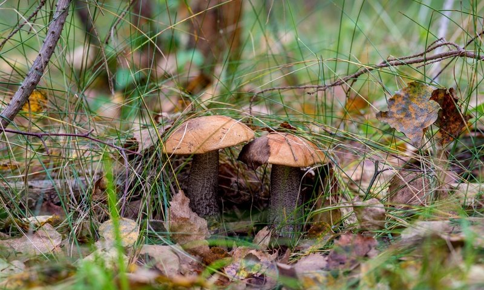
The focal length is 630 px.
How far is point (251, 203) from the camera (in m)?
0.67
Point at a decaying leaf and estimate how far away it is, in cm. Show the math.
Position in the image: (187, 226)
Endpoints: (173, 196), (202, 256)
Size in pixels = √((202 - 173)² + (256 - 196)²) = 67 px
Real size ≈ 6.1 cm
Depth = focal length × real size / size in pixels = 630 × 6.1 / 67 = 57.4 cm
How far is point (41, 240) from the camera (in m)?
0.56
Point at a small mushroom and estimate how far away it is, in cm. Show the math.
Position in the image: (283, 173)
Endpoints: (278, 133), (290, 235)
Size in pixels = √((290 - 278)² + (235 - 133)²) = 103 px
Real size ≈ 9.9 cm
Depth = focal length × real size / size in pixels = 630 × 9.9 / 103 = 60.6 cm
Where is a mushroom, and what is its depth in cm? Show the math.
Position in the image: (206, 156)
Endpoints: (197, 213), (212, 116)
Size in pixels = √((212 - 197)² + (213 - 116)²) = 98 px
Real size ≈ 9.1 cm
Depth = focal length × real size / size in pixels = 630 × 9.1 / 98 = 58.5 cm
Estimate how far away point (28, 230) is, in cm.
57.0
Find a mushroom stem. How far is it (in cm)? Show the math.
Position in the image: (285, 199)
Endpoints: (284, 165), (287, 236)
Size in pixels = √((287 - 284)² + (236 - 165)²) = 71 px
Real size ≈ 7.0 cm
Depth = focal length × real size / size in pixels = 630 × 7.0 / 71 = 62.1 cm
